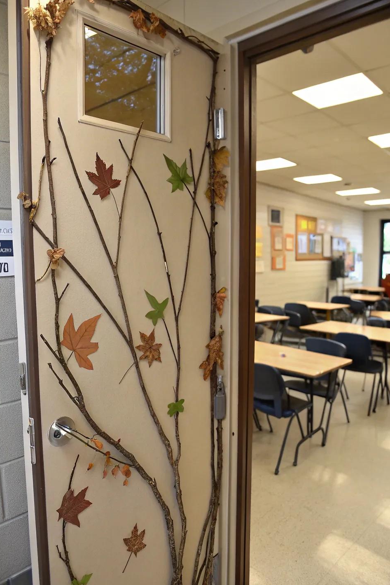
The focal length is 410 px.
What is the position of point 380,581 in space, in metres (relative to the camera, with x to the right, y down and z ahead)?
(0.94, 1.46, 2.10)

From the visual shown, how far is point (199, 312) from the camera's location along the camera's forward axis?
1.61 meters

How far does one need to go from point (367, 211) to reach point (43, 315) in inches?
474

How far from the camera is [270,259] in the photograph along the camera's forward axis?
24.7 feet

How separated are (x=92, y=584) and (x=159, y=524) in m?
0.29

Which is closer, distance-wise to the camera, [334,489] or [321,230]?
[334,489]

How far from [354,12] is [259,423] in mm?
3459

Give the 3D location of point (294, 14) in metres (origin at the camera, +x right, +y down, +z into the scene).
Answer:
(0.35, -0.97, 1.43)

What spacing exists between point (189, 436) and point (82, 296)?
0.73 metres

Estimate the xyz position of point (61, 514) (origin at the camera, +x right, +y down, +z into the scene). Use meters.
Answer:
(-0.40, 0.66, 1.23)

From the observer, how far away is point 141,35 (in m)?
1.34

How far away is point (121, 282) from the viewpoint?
4.45 ft

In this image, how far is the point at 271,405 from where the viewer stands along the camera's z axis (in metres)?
3.23

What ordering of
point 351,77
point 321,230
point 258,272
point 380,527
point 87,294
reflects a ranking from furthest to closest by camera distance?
point 321,230 → point 258,272 → point 351,77 → point 380,527 → point 87,294

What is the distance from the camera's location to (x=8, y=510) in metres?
1.51

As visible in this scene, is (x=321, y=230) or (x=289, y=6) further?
(x=321, y=230)

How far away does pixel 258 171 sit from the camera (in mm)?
6347

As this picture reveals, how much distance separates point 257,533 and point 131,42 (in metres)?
2.60

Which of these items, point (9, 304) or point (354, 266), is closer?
point (9, 304)

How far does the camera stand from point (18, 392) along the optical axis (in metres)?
1.52

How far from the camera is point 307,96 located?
11.0 feet

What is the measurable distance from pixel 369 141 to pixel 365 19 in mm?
3759

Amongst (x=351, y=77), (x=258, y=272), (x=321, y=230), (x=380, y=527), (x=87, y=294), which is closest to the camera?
(x=87, y=294)
